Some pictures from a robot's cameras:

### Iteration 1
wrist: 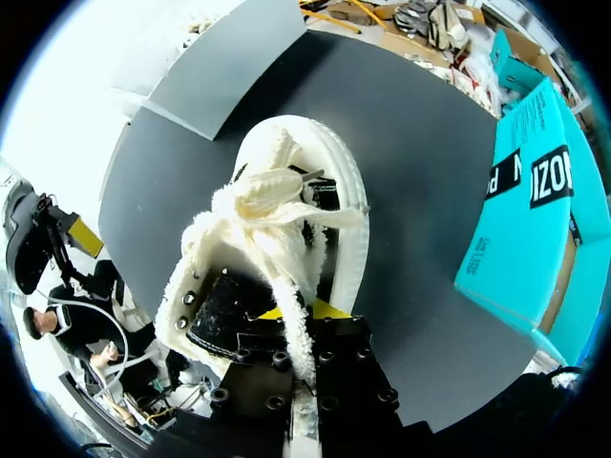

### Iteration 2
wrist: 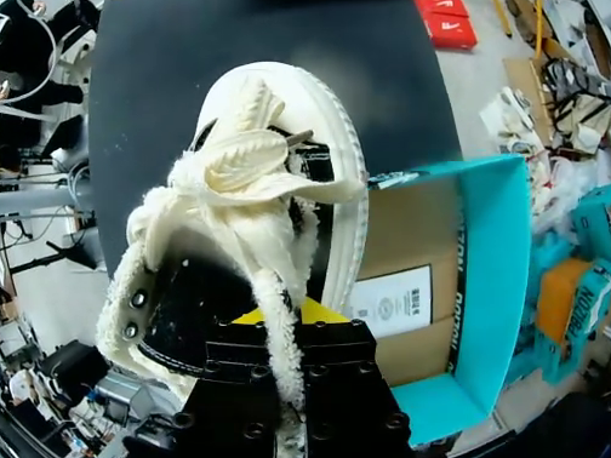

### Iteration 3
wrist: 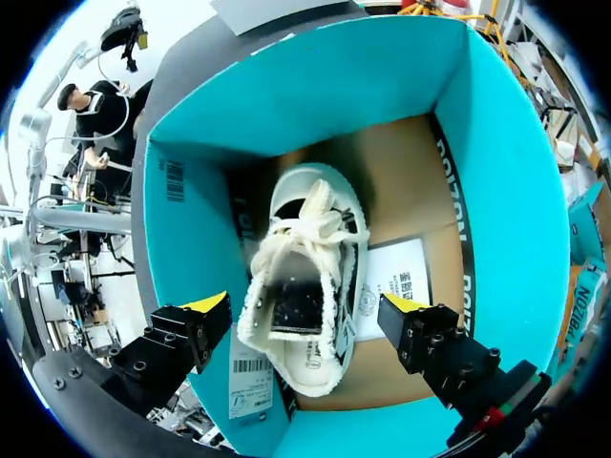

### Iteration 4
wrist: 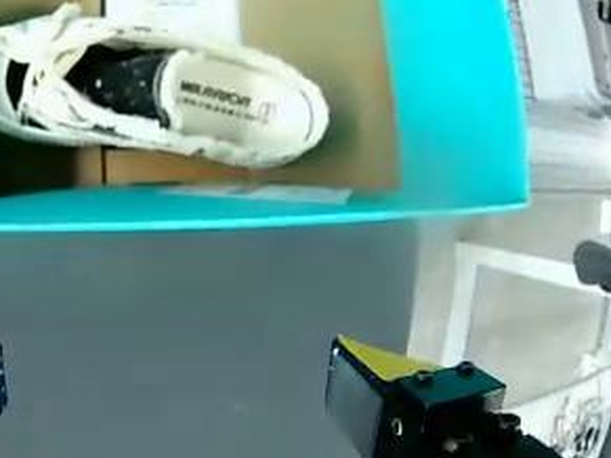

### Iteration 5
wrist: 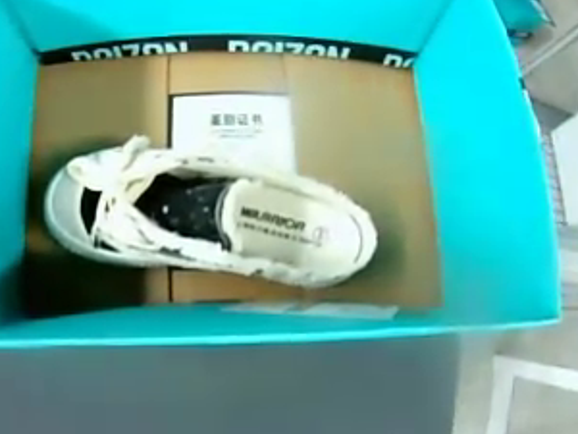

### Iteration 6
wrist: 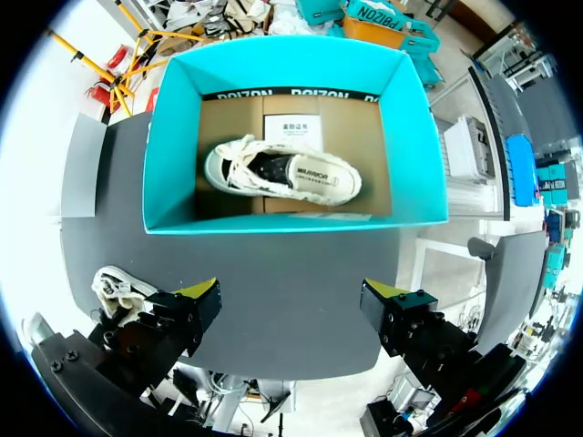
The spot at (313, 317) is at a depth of 35.2cm.
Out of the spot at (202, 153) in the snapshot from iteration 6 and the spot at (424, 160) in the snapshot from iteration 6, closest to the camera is the spot at (424, 160) in the snapshot from iteration 6.
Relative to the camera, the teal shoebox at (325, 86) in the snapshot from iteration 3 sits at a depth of 13.7cm.
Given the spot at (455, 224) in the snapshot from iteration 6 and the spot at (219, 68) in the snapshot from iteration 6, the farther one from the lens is the spot at (455, 224) in the snapshot from iteration 6.
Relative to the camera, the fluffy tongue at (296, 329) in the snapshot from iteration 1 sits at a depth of 7.7cm.
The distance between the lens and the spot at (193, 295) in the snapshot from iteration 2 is 9.6cm.
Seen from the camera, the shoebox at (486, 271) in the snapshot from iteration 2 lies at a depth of 27.9cm.
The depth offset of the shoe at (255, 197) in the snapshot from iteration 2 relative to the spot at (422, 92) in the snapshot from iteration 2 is -23.2cm.
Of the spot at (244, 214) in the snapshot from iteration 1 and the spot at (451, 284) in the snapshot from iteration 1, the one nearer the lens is the spot at (244, 214) in the snapshot from iteration 1.
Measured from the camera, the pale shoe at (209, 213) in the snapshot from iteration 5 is 25.8cm away.
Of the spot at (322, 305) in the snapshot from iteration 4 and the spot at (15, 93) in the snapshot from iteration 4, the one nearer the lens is the spot at (15, 93) in the snapshot from iteration 4.
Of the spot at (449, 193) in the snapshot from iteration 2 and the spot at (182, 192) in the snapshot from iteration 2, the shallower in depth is the spot at (182, 192) in the snapshot from iteration 2.
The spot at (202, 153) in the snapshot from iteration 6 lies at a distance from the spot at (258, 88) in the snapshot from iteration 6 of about 17.0cm.
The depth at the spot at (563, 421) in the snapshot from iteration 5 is 51.7cm.
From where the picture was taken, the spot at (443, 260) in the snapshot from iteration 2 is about 35.7cm away.
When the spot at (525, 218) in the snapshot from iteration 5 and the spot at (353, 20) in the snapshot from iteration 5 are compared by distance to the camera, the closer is the spot at (525, 218) in the snapshot from iteration 5.
